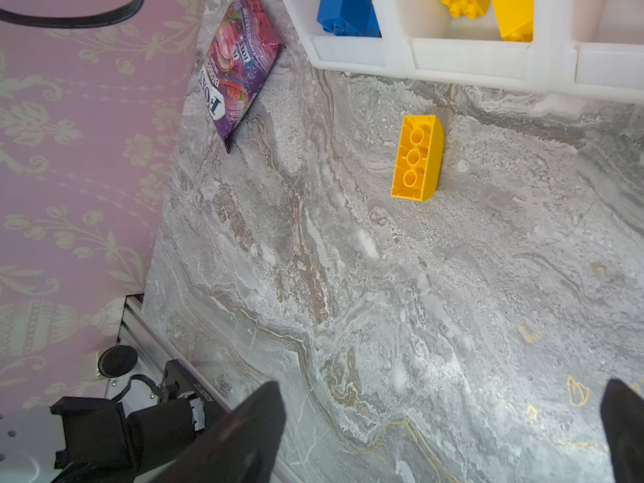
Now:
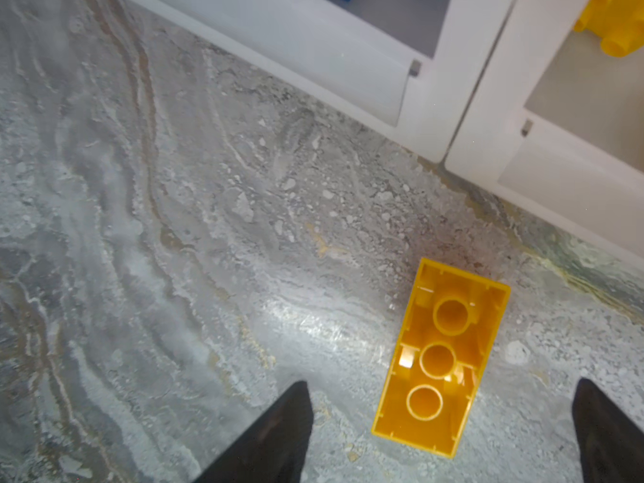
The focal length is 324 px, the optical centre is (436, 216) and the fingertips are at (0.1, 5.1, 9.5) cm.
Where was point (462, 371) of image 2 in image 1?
[422, 161]
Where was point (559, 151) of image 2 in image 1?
[428, 46]
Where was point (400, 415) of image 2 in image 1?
[401, 186]
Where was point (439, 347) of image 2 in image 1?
[413, 151]
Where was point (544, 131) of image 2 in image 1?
[416, 41]
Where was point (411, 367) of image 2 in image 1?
[404, 165]
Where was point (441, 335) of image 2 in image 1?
[414, 146]
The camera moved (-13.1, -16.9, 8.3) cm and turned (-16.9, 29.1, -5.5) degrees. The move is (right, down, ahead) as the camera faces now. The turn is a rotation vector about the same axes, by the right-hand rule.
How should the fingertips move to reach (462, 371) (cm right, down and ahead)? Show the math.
Same point in image 1: (422, 161)
Lens distortion: small
Corrected for the turn = (422, 161) rotated by (16.9, -29.1, 5.5) degrees = (236, 20)
Shift in y = 20 - 371 = -351 px
Pixels from centre = 20 - 216 = -196 px
Depth = (focal length * move down - pixels from centre * move ahead) / shift = (324 * (-16.9) - (-196) * 8.3) / (-351) = (-5475.6 - (-1626.8)) / (-351) = -3848.8 / (-351) = 11.0 cm
Right of the camera: about 0.9 cm
Down from the camera: about 4.9 cm
Offset = (right, down, depth) - fingertips = (0.9, 4.9, 11.0) - (0.1, 5.1, 9.5) = (0.8, -0.2, 1.5) cm
Between the fingers? maybe
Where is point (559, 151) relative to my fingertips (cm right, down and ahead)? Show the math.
Same point in image 1: (428, 46)
Lens distortion: small
Corrected for the turn = (428, 46) rotated by (16.9, -29.1, 5.5) degrees = (247, -162)
Shift in y = -162 - 151 = -313 px
Pixels from centre = -162 - 216 = -378 px
Depth = (focal length * move down - pixels from centre * move ahead) / shift = (324 * (-16.9) - (-378) * 8.3) / (-313) = (-5475.6 - (-3137.4)) / (-313) = -2338.2 / (-313) = 7.5 cm
Right of the camera = (x - centre x) * depth / focal length = (559 - 436) * 7.5 / 324 = 2.8 cm
Down from the camera = (y - centre y) * depth / focal length = (151 - 216) * 7.5 / 324 = -1.5 cm
Offset = (right, down, depth) - fingertips = (2.8, -1.5, 7.5) - (0.1, 5.1, 9.5) = (2.7, -6.6, -2.0) cm
Between the fingers? no
